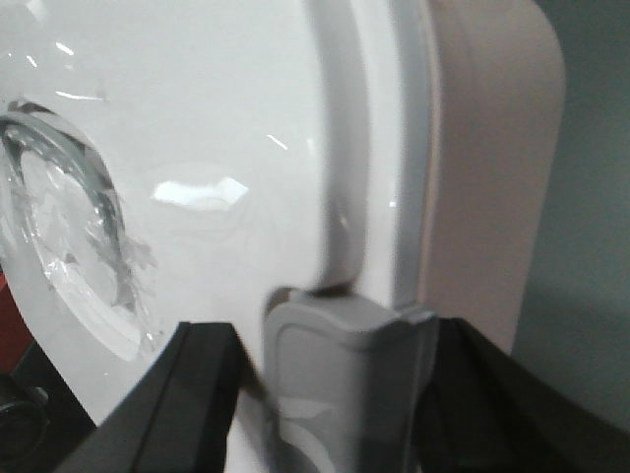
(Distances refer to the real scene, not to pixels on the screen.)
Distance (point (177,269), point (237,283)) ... 26 millimetres
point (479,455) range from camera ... 71 millimetres
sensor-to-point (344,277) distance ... 90 millimetres
